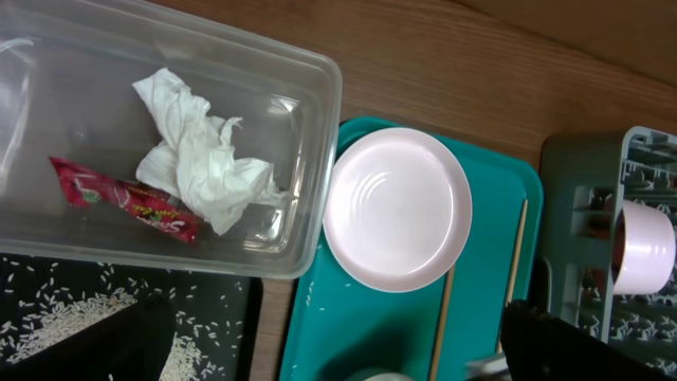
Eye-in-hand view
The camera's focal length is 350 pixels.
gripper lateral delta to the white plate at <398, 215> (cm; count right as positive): 6.8
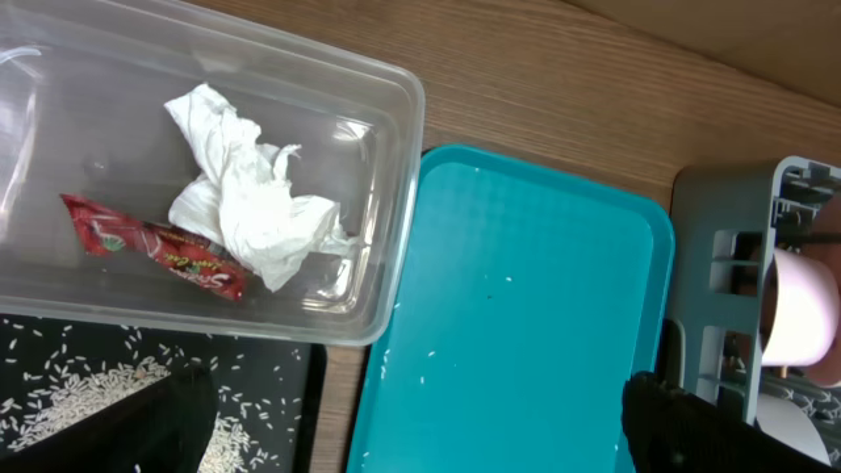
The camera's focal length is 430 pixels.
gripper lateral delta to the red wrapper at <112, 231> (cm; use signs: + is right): -22.0
